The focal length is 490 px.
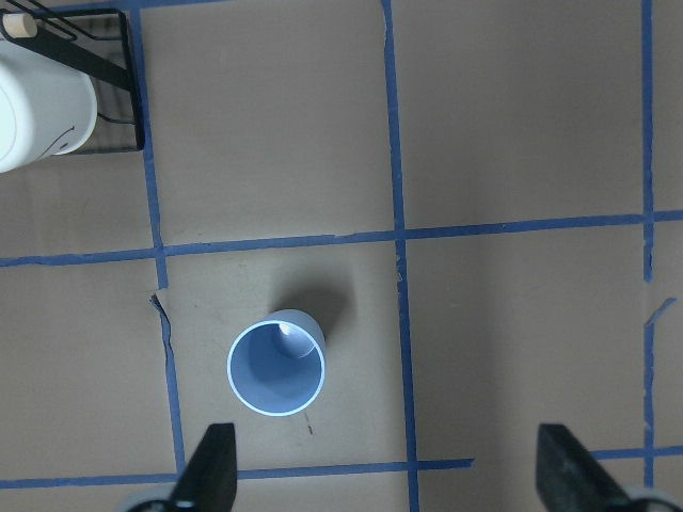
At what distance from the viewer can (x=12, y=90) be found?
32.3 centimetres

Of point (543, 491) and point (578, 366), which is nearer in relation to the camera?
point (543, 491)

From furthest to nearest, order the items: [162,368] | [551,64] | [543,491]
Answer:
[162,368] > [551,64] > [543,491]

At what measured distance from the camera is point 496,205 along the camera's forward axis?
18.95 inches

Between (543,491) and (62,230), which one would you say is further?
(62,230)

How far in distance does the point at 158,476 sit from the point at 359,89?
445 mm

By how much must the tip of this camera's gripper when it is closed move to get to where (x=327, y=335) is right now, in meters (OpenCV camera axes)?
(-0.030, 0.021, 0.338)

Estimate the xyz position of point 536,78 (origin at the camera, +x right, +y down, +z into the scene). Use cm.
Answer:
(18.2, -17.0, 46.9)

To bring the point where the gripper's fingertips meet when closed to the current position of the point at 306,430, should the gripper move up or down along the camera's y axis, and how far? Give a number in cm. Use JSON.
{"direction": "down", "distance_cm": 12.0}

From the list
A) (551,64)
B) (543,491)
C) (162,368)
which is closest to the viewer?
(543,491)

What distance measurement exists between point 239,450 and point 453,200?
0.335 metres

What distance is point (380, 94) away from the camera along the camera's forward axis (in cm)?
47.4

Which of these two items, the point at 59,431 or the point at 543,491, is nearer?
the point at 543,491

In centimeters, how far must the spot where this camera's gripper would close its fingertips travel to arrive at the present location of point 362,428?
36.6

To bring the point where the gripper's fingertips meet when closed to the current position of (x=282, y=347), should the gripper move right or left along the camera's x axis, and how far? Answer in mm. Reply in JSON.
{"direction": "left", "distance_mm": 75}

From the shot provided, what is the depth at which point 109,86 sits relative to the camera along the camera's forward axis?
470 mm

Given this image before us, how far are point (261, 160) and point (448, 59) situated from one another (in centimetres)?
20.3

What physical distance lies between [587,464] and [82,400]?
0.521m

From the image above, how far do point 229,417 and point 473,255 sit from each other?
0.974 ft

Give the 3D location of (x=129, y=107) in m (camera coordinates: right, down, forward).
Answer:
(-0.205, -0.144, 0.473)

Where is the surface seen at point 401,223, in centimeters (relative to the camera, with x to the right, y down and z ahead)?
(5.6, -3.4, 48.5)

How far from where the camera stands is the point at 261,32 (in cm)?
47.1

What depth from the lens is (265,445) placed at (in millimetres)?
512

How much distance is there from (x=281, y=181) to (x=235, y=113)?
0.079m

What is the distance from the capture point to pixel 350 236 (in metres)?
0.488

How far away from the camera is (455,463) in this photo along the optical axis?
507mm

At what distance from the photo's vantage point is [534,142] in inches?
18.69
